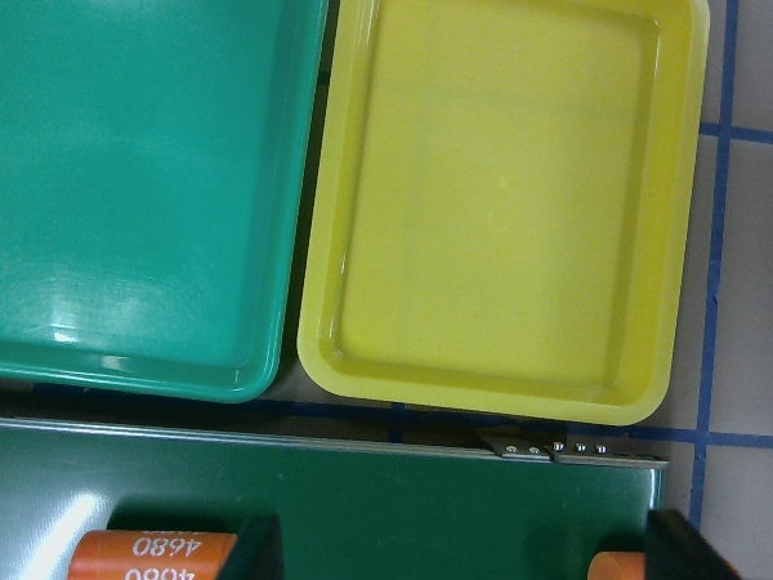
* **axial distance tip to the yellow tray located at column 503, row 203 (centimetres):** 29.6
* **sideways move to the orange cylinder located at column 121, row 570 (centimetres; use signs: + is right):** -17.4
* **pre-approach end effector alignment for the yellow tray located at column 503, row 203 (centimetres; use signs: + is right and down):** (5.2, -10.4)
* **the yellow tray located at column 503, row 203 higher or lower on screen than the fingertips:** higher
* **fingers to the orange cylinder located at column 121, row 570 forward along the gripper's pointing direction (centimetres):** 15.9
